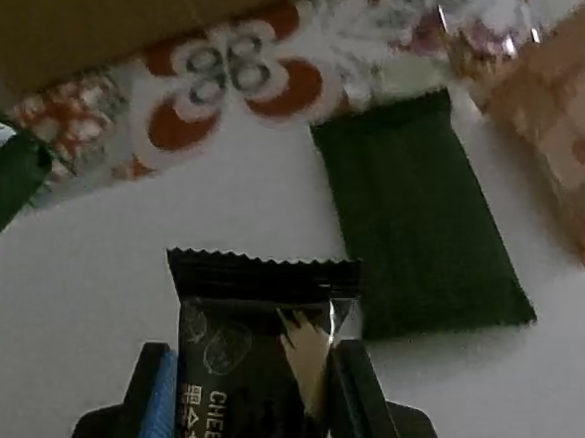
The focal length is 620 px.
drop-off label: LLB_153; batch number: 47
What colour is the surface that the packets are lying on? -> The surface is white or pale grey.
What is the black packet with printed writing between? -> The gripper's two fingers
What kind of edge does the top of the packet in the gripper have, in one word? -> Zigzag
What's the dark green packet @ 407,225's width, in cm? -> That'd be about 4.7 centimetres.
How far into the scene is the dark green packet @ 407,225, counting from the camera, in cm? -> The depth is 18.5 centimetres.
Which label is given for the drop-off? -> LLB_153
